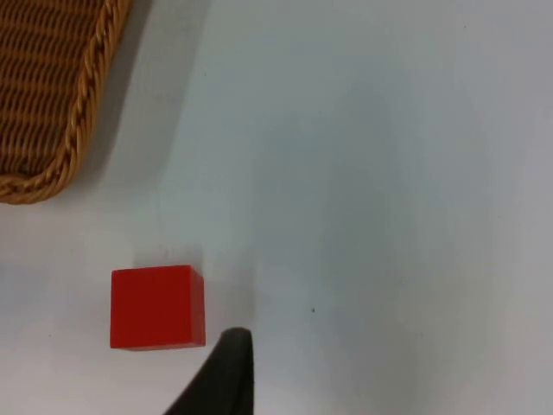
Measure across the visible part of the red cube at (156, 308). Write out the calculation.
Actual size ≈ 4.9 cm
Edge pixels: (155, 267), (158, 348)
Apparent size = √((158 - 155)² + (348 - 267)²) = 81 px
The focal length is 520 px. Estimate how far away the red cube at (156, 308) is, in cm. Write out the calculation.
Distance from the camera = focal length × actual size / apparent size = 520 × 4.9 / 81 = 31.5 cm
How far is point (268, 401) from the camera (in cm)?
34.8
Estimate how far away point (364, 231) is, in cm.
37.8
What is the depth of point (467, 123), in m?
0.40
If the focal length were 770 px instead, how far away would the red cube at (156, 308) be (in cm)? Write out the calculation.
Distance from the camera = focal length × actual size / apparent size = 770 × 4.9 / 81 = 46.6 cm
